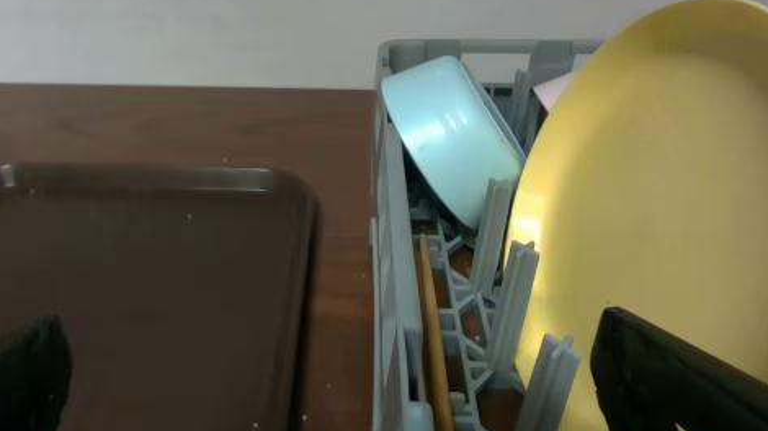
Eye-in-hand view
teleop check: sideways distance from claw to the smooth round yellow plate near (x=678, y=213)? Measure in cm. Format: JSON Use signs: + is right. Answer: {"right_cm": 15.3}
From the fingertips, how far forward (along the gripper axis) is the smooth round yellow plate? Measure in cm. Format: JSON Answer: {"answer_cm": 12.6}
